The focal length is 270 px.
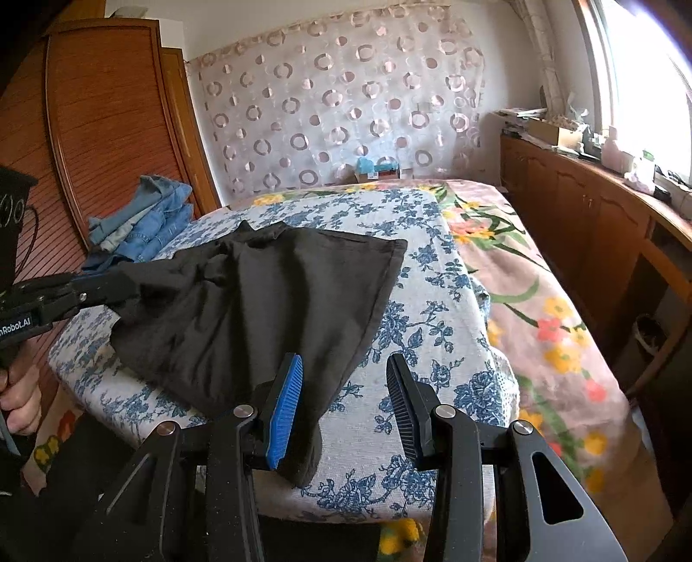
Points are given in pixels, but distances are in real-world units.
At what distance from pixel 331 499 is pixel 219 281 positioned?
0.261 meters

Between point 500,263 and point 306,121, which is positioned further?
point 306,121

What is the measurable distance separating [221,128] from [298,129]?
720 mm

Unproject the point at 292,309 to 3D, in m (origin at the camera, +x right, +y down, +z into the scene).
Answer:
(-0.045, 0.008, 0.231)

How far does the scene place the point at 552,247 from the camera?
1.280m

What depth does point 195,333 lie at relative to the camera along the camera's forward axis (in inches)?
9.21

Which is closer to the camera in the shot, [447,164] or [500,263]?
[500,263]

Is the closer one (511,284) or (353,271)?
(353,271)

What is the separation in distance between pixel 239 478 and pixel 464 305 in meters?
0.213

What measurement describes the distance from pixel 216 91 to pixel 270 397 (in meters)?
2.623

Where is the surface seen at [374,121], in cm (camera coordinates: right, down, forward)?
(23.4, -139.9, 176.7)

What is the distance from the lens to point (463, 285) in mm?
236

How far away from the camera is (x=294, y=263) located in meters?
0.284

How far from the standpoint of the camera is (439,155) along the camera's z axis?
1855mm

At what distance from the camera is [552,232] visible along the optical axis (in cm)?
126.2

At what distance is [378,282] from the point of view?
0.817ft

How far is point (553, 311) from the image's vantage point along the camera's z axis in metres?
0.513

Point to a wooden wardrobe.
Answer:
(108, 121)
